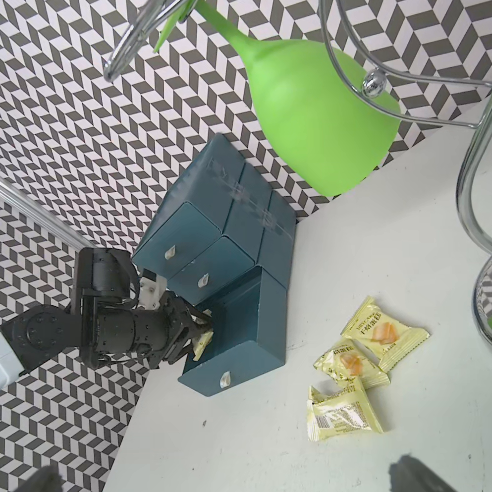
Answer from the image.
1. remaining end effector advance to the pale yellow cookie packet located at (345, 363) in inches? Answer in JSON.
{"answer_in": 8.6}
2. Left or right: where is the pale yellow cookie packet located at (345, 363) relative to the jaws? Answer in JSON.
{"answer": "right"}
